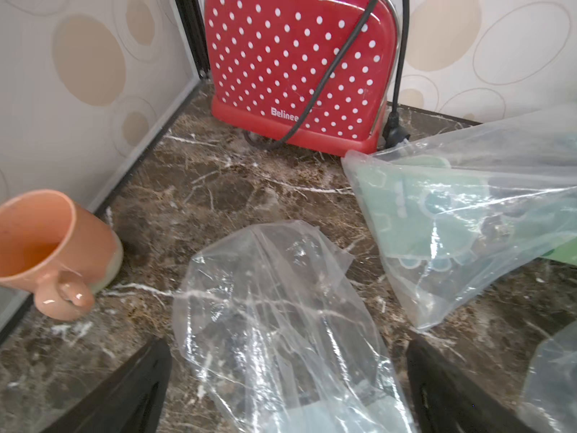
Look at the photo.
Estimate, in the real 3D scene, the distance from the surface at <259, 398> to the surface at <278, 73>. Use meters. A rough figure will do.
0.35
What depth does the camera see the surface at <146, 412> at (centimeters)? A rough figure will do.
8
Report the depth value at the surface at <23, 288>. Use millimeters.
217
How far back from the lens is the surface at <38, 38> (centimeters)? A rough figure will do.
28
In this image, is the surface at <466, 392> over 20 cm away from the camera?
No
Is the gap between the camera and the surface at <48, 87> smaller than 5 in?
No
